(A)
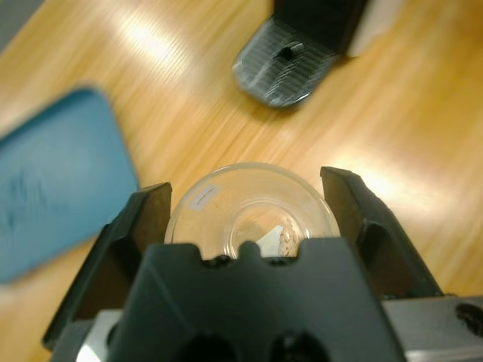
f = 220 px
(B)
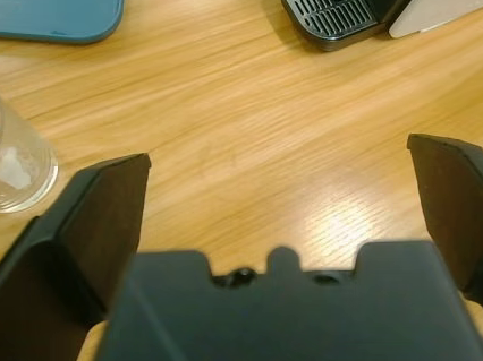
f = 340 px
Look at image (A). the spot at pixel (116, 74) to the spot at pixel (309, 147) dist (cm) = 24.8
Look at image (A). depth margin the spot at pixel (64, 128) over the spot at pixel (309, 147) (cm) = 3.9
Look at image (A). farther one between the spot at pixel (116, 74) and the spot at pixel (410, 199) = spot at pixel (116, 74)
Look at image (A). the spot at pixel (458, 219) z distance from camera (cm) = 20.2
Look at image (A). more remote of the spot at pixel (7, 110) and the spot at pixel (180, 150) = spot at pixel (7, 110)
